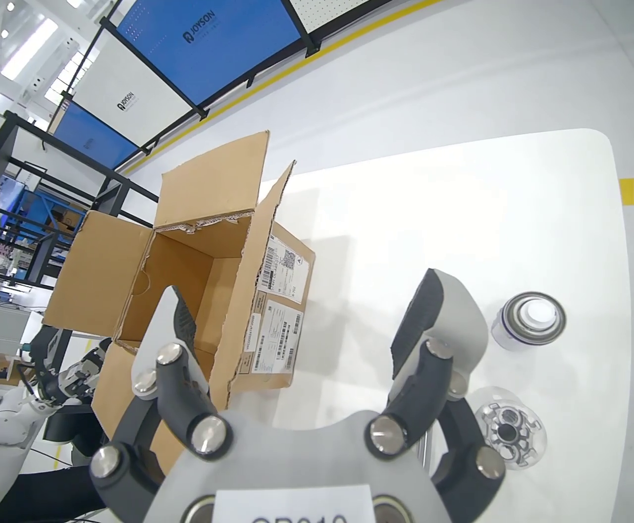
Checking: how far is the spot at pixel <119, 454> from my camera right now?
A. 12.6 cm B. 53.0 cm C. 6.2 cm D. 25.9 cm
C.
Compute the depth of the spot at pixel <205, 347> in camera coordinates.
A. 49.5 cm B. 33.8 cm C. 72.6 cm D. 106.3 cm
A.
Which is closer to the camera if you compare the spot at pixel <418, 302> and the spot at pixel <237, 98>?
A. the spot at pixel <237, 98> B. the spot at pixel <418, 302>
B.
So how far away from us is the spot at pixel <272, 349> in this picture?
A. 53.6 cm B. 33.8 cm C. 21.3 cm D. 13.5 cm
B.
What's the depth of the spot at pixel <262, 320> in this frame?
A. 62.8 cm B. 32.0 cm C. 16.3 cm D. 8.3 cm
B.
For this image, determine the depth of the spot at pixel <318, 327>.
A. 55.2 cm B. 38.2 cm C. 26.4 cm
B.
What is the true 3D distance from the spot at pixel <237, 98> to the spot at pixel <318, 327>?
A. 277.6 cm B. 440.0 cm
A.
Work out how far the spot at pixel <205, 347> is from the spot at pixel <418, 302>.
A. 23.8 cm B. 50.6 cm
B.
